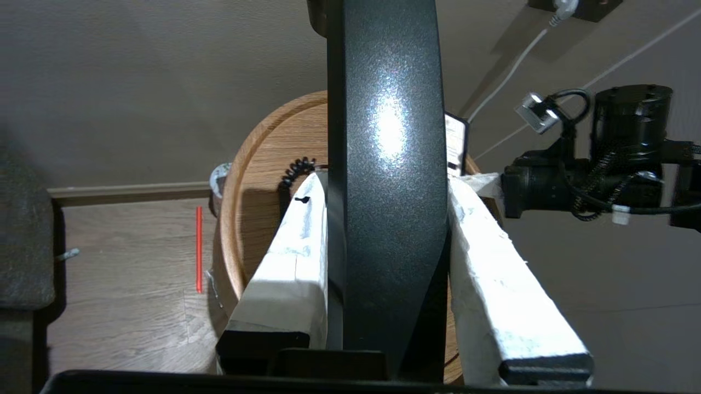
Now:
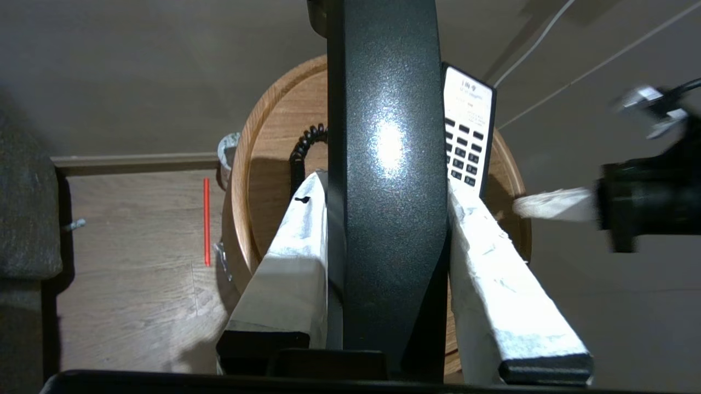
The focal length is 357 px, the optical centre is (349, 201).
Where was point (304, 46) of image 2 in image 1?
[289, 87]
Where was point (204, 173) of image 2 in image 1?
[196, 201]
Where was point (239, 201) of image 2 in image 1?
[227, 231]
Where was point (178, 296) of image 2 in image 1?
[170, 324]
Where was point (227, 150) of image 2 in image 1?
[219, 179]
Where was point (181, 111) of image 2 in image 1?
[175, 144]
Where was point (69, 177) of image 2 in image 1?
[64, 207]
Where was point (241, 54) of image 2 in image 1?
[232, 92]
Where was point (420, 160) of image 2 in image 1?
moved
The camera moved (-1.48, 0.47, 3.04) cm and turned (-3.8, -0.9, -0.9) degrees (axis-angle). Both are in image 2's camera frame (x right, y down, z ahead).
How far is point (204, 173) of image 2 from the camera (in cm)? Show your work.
Same point in image 1: (196, 201)
Lens distortion: small
With the camera's turn undone = (196, 201) rotated by (3.8, 0.9, 0.9) degrees = (202, 175)
Parallax in x = 202 - 204 = -2 px, too small to triangulate
Depth: about 94.9 cm
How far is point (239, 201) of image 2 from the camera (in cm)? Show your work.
Same point in image 1: (227, 231)
Lens distortion: small
With the camera's turn undone = (227, 231) rotated by (3.8, 0.9, 0.9) degrees = (233, 205)
Parallax in x = 233 - 239 = -6 px, too small to triangulate
Depth: about 35.6 cm
